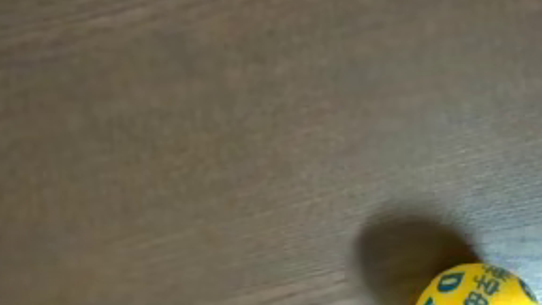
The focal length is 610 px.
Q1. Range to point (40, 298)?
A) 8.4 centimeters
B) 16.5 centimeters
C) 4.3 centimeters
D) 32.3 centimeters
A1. D

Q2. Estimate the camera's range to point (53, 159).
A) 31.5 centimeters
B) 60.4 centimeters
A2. A

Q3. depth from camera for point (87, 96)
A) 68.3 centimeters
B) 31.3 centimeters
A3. B

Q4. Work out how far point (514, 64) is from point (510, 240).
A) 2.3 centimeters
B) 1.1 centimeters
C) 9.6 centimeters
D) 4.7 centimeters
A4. C

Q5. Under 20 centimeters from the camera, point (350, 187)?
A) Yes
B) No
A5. B

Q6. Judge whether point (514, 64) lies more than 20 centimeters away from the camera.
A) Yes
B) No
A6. A

